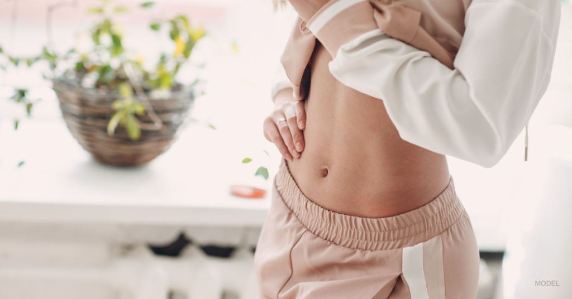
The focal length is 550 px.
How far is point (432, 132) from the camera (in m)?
0.69
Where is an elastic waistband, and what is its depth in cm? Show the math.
Location: (371, 227)
Edges: (286, 205), (449, 226)
Size in the image = sqrt((449 - 286)^2 + (226 - 205)^2) = 164 px
Real size ≈ 24.6 cm
Depth = focal length * real size / size in the image = 550 * 24.6 / 164 = 82.5 cm
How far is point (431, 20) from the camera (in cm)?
74.1
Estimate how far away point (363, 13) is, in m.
0.70
